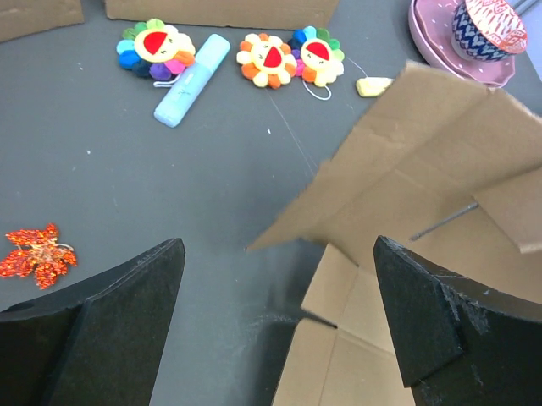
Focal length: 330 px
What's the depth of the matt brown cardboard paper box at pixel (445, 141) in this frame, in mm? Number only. 181
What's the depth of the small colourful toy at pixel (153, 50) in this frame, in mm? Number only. 306
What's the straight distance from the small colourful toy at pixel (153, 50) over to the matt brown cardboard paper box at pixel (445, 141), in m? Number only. 0.266
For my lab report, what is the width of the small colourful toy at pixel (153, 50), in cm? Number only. 6.8
